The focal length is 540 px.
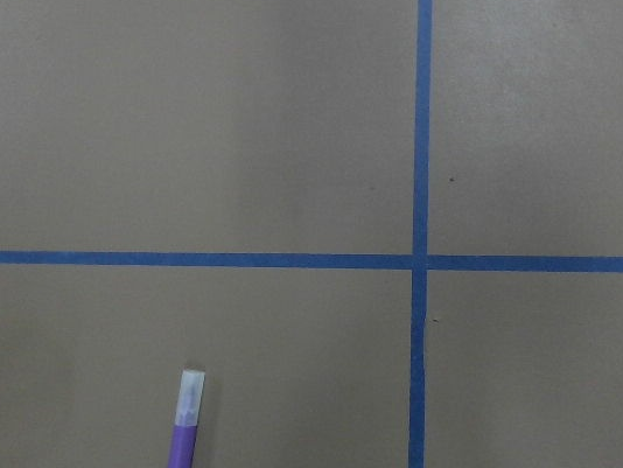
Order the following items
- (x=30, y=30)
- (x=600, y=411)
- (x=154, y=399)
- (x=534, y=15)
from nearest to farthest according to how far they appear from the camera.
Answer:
(x=600, y=411)
(x=534, y=15)
(x=154, y=399)
(x=30, y=30)

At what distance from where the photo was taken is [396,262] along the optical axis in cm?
36.8

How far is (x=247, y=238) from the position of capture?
0.395 meters

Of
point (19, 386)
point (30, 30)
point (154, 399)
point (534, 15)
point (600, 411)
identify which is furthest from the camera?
point (30, 30)

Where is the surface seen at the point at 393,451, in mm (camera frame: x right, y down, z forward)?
(54, 141, 353)

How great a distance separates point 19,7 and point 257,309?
341mm

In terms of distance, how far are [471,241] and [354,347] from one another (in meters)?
0.107

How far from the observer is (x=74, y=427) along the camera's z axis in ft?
1.343

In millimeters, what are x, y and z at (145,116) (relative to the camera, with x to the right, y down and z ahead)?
(-131, -93, 428)

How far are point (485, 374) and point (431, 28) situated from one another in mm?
243

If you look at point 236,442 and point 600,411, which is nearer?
point 600,411

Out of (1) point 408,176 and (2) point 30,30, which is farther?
(2) point 30,30

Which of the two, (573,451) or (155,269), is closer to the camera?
(573,451)

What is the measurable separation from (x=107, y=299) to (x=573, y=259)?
333mm

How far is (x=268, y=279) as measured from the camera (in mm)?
388

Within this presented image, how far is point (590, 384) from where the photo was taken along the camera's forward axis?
1.083 feet

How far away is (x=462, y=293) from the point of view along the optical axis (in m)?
0.355

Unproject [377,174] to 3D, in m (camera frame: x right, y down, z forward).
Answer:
(0.047, -0.042, 0.378)

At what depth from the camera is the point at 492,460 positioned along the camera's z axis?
338 millimetres

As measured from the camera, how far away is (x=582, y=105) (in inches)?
13.79

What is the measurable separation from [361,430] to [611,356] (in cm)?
16.6

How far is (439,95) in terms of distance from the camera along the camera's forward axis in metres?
0.374

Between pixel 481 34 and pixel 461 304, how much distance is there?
0.190 m
